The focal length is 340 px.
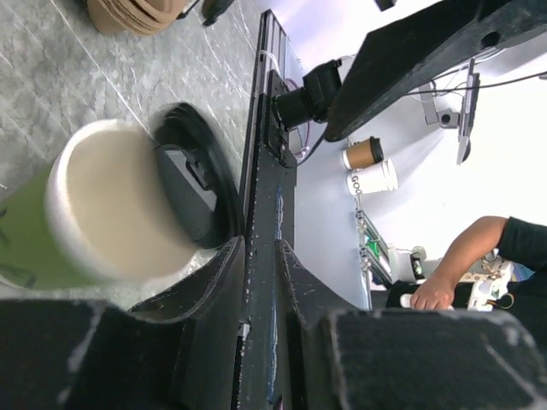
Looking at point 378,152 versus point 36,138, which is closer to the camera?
point 36,138

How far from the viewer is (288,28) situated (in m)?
0.785

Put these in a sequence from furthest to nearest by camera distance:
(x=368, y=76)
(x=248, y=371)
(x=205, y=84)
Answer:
(x=205, y=84) > (x=248, y=371) > (x=368, y=76)

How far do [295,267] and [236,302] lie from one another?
0.071 feet

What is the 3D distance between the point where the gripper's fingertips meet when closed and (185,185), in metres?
0.072

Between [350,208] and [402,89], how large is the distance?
2.712 ft

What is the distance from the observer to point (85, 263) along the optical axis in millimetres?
148

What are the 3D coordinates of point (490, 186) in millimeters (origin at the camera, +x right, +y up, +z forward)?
(819, 77, 1246)

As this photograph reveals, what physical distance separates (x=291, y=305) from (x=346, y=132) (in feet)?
0.350

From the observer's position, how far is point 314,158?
0.774m

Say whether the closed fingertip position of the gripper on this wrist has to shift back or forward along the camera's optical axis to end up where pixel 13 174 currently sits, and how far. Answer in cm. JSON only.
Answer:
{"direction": "forward", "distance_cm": 7.2}

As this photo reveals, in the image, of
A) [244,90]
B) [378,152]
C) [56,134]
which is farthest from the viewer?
[378,152]

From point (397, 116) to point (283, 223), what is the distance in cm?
75.8

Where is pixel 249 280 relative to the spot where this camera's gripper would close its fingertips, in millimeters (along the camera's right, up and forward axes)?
(-23, -77, 281)

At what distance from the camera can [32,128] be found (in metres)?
0.239

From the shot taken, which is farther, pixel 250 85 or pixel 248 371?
pixel 250 85

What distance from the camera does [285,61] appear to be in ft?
2.470

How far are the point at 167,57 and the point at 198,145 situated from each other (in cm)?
25.0

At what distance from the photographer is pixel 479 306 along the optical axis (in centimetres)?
76.1

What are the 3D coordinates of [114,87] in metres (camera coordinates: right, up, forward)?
(-0.150, 0.113, 0.314)

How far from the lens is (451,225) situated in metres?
1.444

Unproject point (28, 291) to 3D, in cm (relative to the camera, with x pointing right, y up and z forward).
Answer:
(-15.7, -5.5, 21.3)

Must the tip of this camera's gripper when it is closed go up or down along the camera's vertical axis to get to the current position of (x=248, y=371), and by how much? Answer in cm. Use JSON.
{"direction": "down", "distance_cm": 17.1}

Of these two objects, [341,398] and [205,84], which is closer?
[341,398]

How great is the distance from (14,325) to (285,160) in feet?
1.884

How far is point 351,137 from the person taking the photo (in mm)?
1160

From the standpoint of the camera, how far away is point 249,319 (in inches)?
16.06
